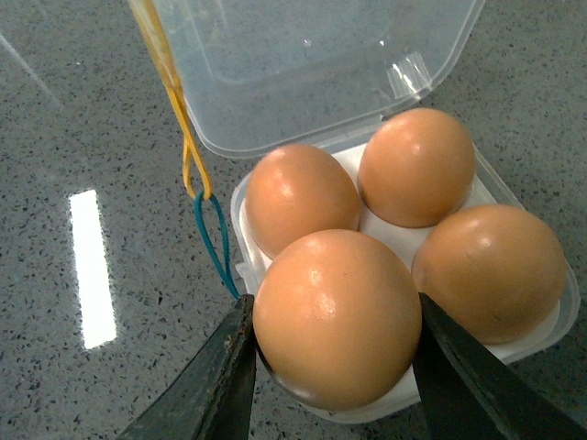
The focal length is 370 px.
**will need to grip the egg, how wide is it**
About 3.9 cm

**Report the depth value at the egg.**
About 7.5 cm

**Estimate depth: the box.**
About 10.9 cm

